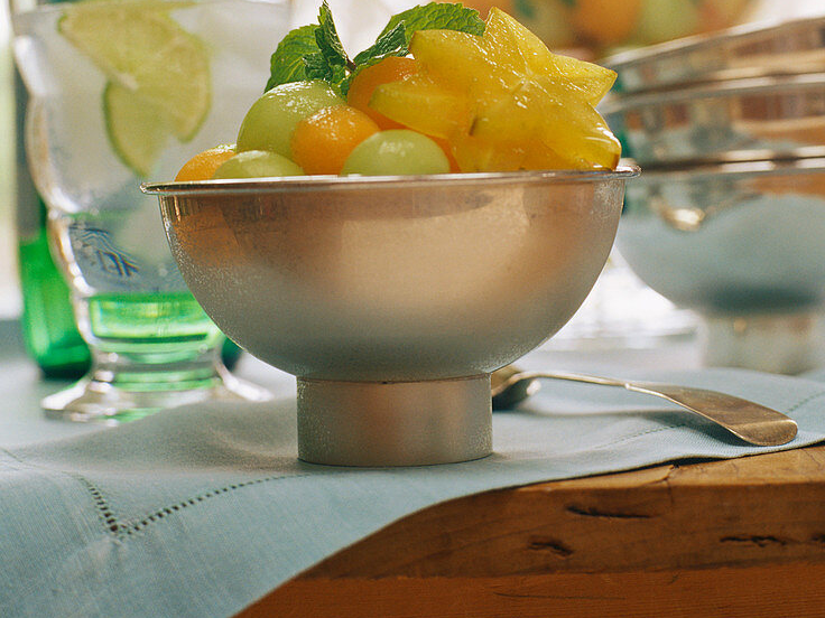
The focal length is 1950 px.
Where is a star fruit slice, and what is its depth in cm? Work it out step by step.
Position in the image: (503, 100)
Opposite edges: (383, 85), (618, 142)
Size in the image = √((618 - 383)² + (142 - 85)²) = 242 px
True size ≈ 6.1 cm
Depth = focal length · true size / size in the image = 1950 · 6.1 / 242 = 49.2 cm
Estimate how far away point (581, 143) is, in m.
0.496
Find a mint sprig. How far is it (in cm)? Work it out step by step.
Position in the image: (334, 57)
Opposite edges: (272, 67), (476, 12)
Size in the image = √((476 - 272)² + (67 - 12)²) = 211 px
True size ≈ 5.7 cm
Depth = focal length · true size / size in the image = 1950 · 5.7 / 211 = 52.7 cm
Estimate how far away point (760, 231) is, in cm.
65.5
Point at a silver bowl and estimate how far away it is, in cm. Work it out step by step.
Position in the image: (392, 292)
Opposite edges: (201, 299), (596, 278)
Size in the image = √((596 - 201)² + (299 - 278)²) = 396 px
True size ≈ 9.9 cm
Depth = focal length · true size / size in the image = 1950 · 9.9 / 396 = 48.8 cm
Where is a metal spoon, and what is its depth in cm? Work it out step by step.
Position in the image: (687, 398)
Opposite edges: (490, 376), (796, 425)
Size in the image = √((796 - 490)² + (425 - 376)²) = 310 px
True size ≈ 8.5 cm
Depth = focal length · true size / size in the image = 1950 · 8.5 / 310 = 53.5 cm
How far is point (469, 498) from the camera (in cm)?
46.8
